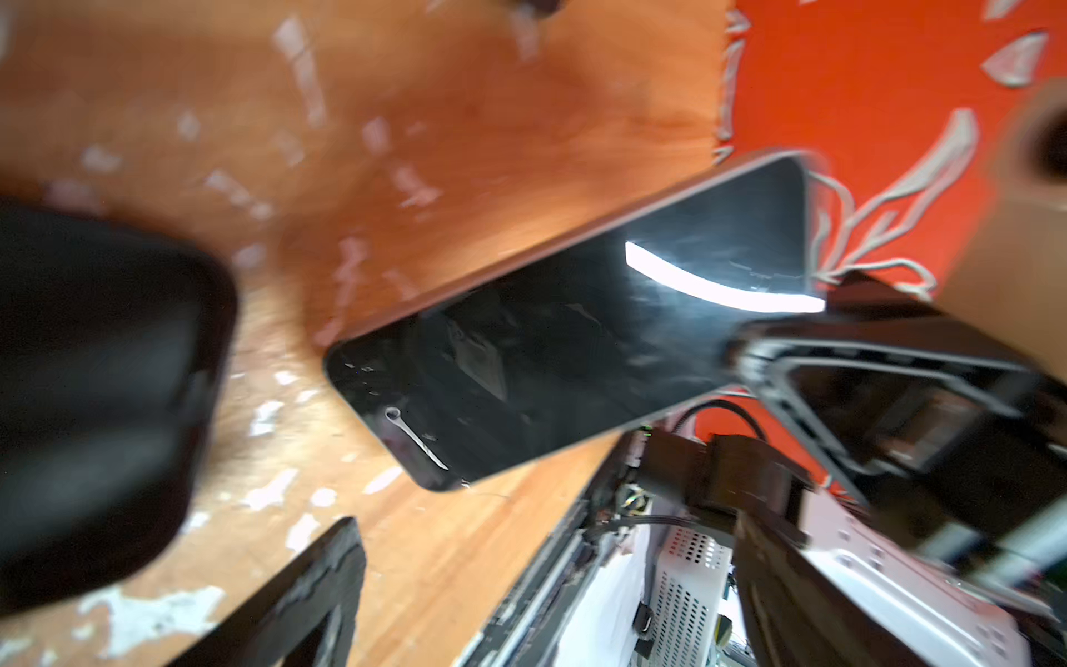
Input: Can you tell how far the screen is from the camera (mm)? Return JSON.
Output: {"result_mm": 115}
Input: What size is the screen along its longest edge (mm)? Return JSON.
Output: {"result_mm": 148}
